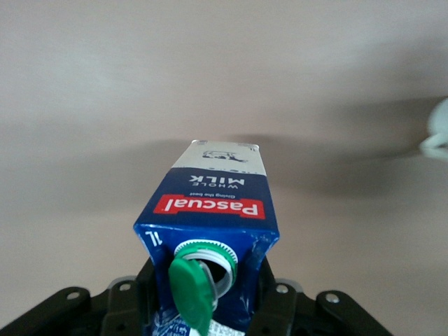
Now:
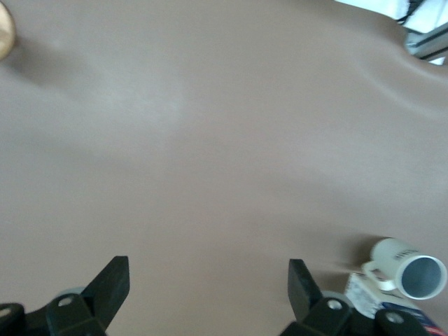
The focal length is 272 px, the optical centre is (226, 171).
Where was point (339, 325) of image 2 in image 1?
on the gripper
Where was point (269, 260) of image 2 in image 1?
[293, 178]
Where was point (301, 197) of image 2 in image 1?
[310, 81]
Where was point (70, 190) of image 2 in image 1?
[18, 179]
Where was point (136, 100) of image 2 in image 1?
[36, 26]
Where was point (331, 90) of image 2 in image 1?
out of view
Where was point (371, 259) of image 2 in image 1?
[429, 131]
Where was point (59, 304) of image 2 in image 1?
on the gripper
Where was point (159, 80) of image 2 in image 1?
out of view
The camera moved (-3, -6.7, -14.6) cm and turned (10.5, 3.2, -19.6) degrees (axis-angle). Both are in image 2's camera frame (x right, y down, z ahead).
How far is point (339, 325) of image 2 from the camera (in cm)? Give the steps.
In image 1: it moves with the camera, so can't triangulate
Depth by eye ≈ 9.3 cm
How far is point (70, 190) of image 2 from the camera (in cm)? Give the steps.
In image 1: (18, 179)
Lens distortion: small
Corrected for the turn = (18, 179) rotated by (-10.5, -3.2, 19.6) degrees = (-5, 153)
Shift in x = -5 - 70 = -75 px
Pixels from centre = -5 - 226 = -231 px
Depth = (focal length * move right - pixels from centre * move ahead) / shift = (272 * (-3) - (-231) * (-14.6)) / (-75) = (-816 - 3372.6) / (-75) = -4188.6 / (-75) = 55.8 cm
